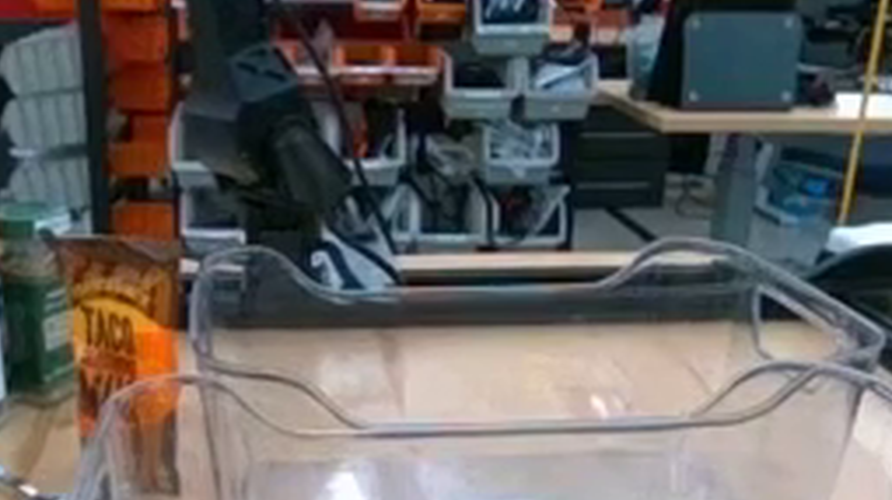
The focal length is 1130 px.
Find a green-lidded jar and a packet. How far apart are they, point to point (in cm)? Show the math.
Green-lidded jar: pixel (29, 281), depth ~ 60.2 cm
Packet: pixel (124, 274), depth ~ 51.2 cm
Gap in the image plane ~ 6.5 cm
Depth gap = 60.2 - 51.2 = 9.0 cm
Distance = sqrt(gap in the image plane**2 + depth gap**2) = sqrt(6.5**2 + 9.0**2) = 11.1 cm
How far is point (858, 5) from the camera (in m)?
2.587
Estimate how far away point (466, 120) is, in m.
2.288
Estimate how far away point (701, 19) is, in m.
2.198
